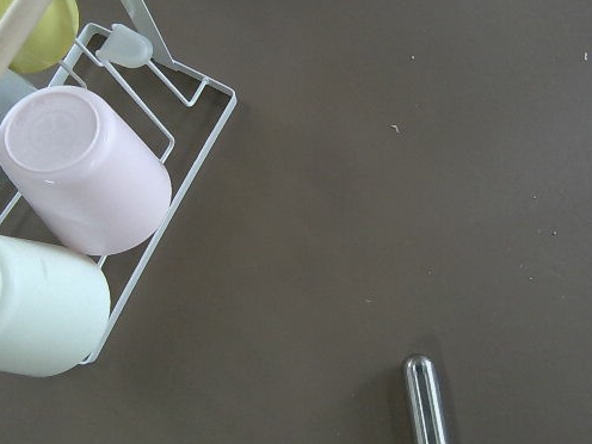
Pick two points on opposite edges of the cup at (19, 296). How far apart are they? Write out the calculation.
True span ≈ 6.4 cm
Edge pixels: (8, 370), (29, 241)
Span in pixels = √((29 - 8)² + (370 - 241)²) = 131 px
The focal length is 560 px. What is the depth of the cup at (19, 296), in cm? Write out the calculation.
Depth = focal length × true span / span in pixels = 560 × 6.4 / 131 = 27.4 cm
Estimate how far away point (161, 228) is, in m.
0.421
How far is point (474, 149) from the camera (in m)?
0.448
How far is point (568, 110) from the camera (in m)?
0.458
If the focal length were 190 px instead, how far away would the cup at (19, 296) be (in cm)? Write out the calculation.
Depth = focal length × true span / span in pixels = 190 × 6.4 / 131 = 9.3 cm
